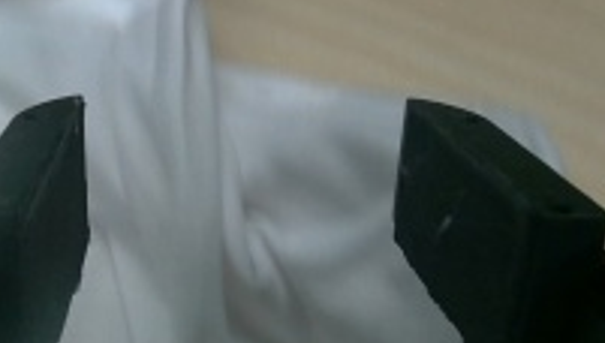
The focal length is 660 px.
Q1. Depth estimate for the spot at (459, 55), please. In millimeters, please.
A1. Approximately 189 mm.

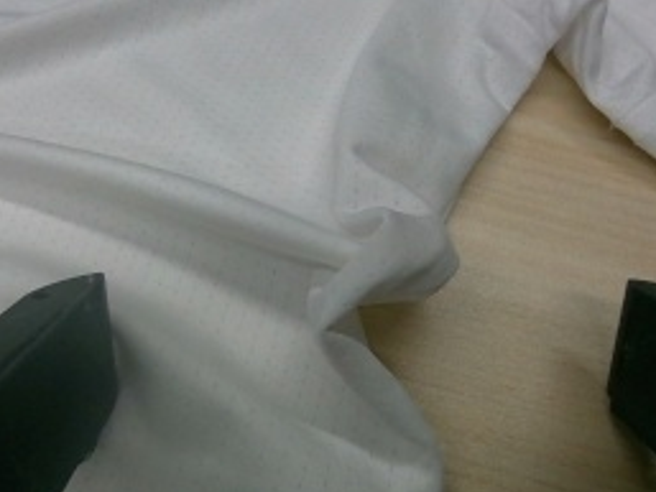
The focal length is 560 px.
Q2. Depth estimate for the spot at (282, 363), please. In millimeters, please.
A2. Approximately 89 mm.

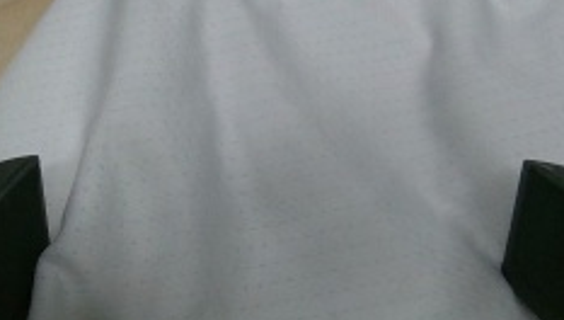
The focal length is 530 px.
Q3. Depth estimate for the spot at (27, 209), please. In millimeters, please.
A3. Approximately 82 mm.

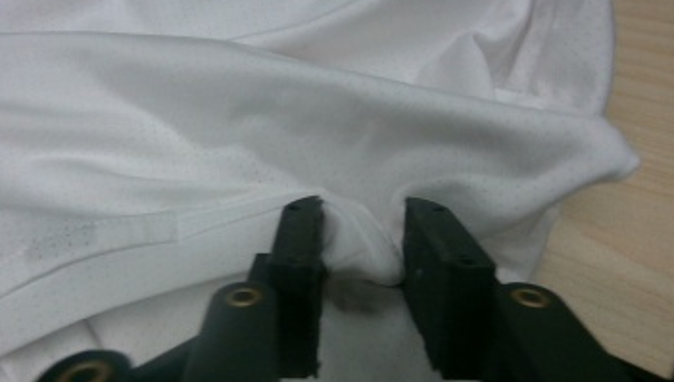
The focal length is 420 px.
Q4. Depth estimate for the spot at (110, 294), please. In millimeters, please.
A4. Approximately 107 mm.

